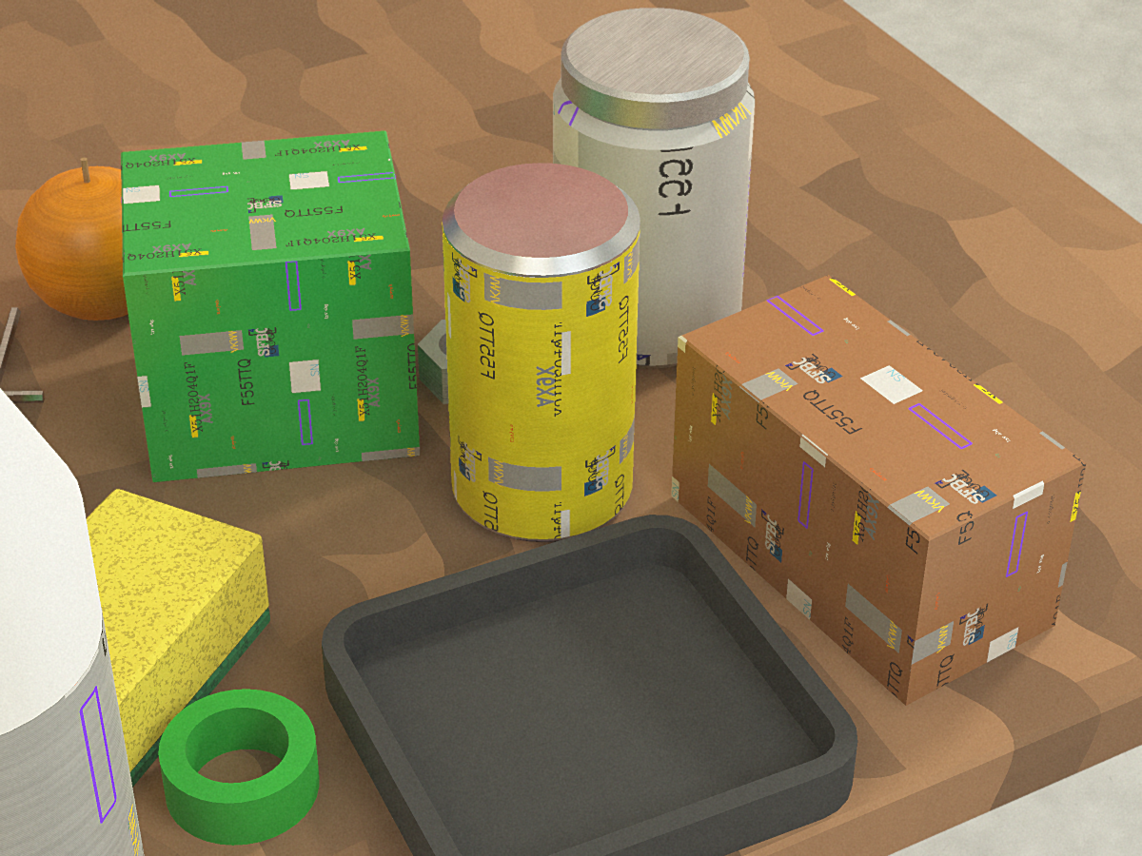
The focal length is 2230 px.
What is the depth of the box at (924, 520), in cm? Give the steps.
Actual size ≈ 15.5 cm
Endpoints: (706, 325), (1046, 629)
Size in the image = √((1046 - 706)² + (629 - 325)²) = 456 px
Depth = focal length · actual size / size in the image = 2230 · 15.5 / 456 = 75.8 cm
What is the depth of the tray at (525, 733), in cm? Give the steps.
Actual size ≈ 14.3 cm
Endpoints: (373, 781), (797, 650)
Size in the image = √((797 - 373)² + (781 - 650)²) = 444 px
Depth = focal length · actual size / size in the image = 2230 · 14.3 / 444 = 71.8 cm
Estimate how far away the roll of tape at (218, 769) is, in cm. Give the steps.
Actual size ≈ 4.7 cm
Endpoints: (163, 779), (316, 754)
Size in the image = √((316 - 163)² + (779 - 754)²) = 155 px
Depth = focal length · actual size / size in the image = 2230 · 4.7 / 155 = 67.6 cm
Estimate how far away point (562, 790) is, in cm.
69.7
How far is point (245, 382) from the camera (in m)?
0.797
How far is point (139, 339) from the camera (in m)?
0.777
